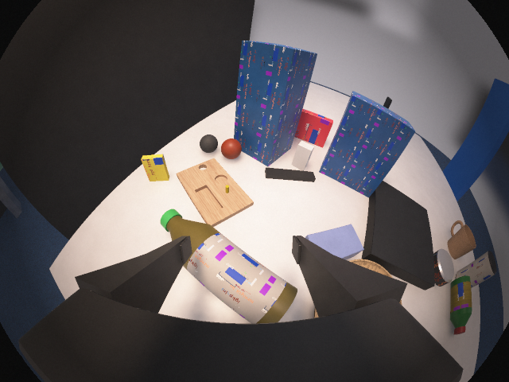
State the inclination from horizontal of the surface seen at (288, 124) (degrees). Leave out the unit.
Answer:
90
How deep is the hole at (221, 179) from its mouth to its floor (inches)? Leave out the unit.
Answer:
0.2
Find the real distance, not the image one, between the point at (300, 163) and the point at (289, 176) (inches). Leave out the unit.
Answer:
1.8
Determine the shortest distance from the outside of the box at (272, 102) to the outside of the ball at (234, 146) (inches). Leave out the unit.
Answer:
0.4
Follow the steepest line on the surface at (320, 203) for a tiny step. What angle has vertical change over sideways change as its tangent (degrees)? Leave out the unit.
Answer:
0
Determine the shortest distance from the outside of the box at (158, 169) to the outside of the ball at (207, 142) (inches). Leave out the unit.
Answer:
3.5
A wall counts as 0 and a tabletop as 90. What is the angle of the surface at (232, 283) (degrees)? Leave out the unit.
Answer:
68
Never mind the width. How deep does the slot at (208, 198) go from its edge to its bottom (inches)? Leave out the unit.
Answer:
0.3
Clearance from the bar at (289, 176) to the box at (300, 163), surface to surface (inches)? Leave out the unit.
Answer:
0.3
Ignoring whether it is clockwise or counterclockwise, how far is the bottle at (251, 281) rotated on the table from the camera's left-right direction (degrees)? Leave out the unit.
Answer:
37
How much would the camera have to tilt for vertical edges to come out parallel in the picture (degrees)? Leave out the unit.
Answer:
49
